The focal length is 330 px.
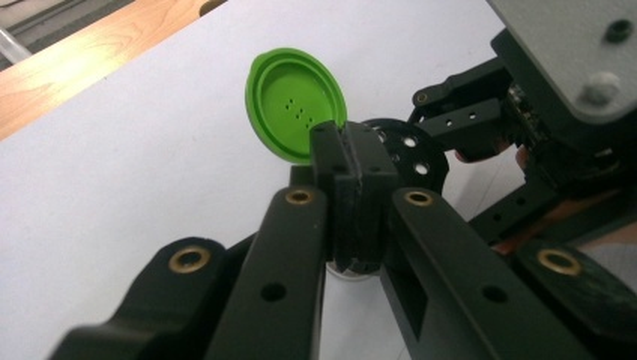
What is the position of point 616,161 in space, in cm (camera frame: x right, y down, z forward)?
(9.7, -0.6, 10.5)

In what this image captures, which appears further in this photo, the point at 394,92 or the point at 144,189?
the point at 394,92

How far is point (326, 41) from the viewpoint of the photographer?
0.302 m

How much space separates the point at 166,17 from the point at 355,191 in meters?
0.342

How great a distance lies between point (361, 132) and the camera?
0.101m

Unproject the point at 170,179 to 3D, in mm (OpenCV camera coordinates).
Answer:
(-101, -1, 222)

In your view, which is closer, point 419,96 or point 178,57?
point 419,96

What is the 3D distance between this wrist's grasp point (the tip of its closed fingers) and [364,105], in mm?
170

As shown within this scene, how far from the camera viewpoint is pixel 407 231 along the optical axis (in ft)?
0.227

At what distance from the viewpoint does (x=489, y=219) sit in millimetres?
125

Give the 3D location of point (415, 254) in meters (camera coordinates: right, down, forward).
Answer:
(0.020, 0.015, 0.066)

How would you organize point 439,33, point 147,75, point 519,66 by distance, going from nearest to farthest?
point 519,66, point 147,75, point 439,33

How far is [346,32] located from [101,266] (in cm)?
27.4

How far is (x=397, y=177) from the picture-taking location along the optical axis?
82mm

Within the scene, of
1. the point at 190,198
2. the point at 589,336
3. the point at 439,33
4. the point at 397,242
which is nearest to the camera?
the point at 589,336

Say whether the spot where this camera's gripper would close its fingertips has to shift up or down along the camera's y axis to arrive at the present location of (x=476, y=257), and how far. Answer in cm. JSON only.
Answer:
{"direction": "down", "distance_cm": 1.9}

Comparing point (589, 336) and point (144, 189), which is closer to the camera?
point (589, 336)

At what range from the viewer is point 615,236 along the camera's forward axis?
12.7cm

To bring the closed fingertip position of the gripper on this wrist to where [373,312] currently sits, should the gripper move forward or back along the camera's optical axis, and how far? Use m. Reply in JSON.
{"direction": "forward", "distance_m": 0.080}

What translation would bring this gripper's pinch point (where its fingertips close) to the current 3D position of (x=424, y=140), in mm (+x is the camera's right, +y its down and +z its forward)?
(34, -10, 10)

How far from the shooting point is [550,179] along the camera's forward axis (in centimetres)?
11.5

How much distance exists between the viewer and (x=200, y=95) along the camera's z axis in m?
0.260

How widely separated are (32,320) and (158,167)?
0.355 ft

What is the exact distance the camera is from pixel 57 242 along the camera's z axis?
197 mm

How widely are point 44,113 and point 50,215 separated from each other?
11.1cm

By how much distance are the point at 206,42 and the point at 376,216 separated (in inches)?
10.62
